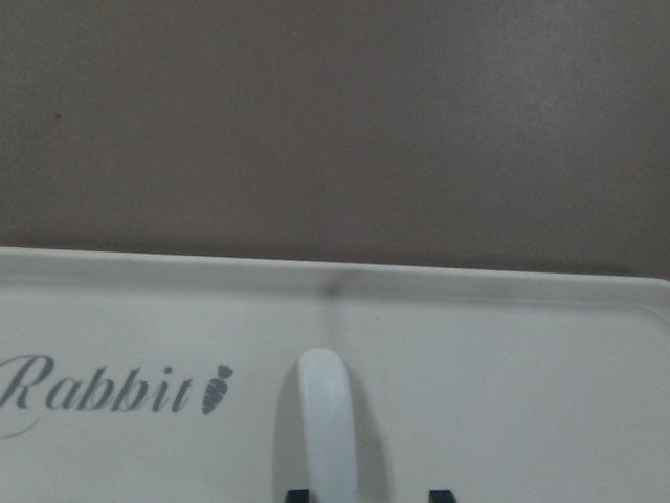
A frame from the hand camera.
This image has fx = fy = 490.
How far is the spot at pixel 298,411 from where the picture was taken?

17.3 cm

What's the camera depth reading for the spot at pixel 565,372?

18.6 cm

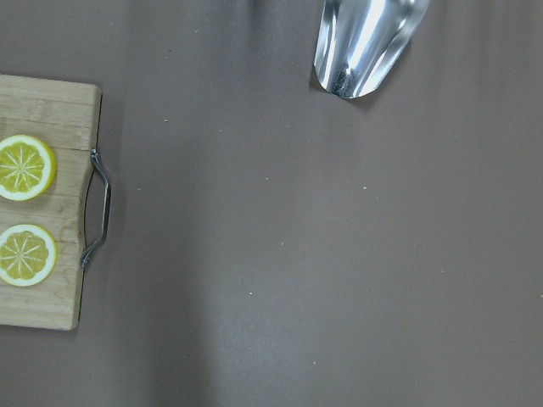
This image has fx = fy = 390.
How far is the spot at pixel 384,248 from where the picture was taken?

41.1 cm

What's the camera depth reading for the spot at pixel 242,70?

40.4 cm

